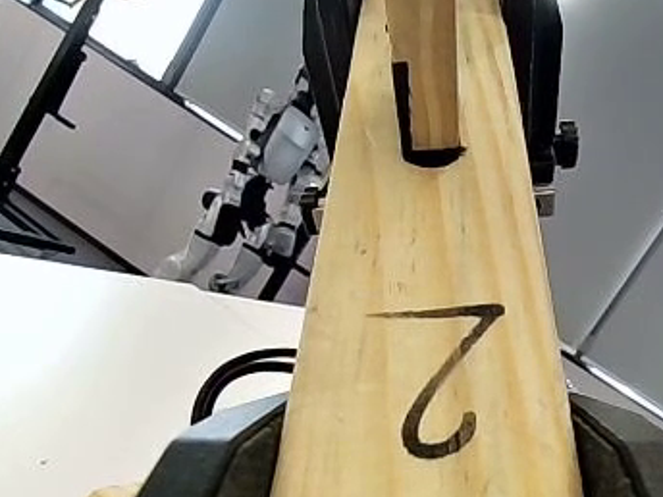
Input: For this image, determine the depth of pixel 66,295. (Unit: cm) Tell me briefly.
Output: Estimated at 65.8 cm.
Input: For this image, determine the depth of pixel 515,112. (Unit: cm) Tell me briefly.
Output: Estimated at 13.1 cm.
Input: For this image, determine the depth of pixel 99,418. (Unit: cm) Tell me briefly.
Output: Estimated at 46.0 cm.
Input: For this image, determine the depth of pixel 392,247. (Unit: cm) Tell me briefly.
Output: Estimated at 10.8 cm.
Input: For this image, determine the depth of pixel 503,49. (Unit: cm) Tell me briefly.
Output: Estimated at 15.6 cm.
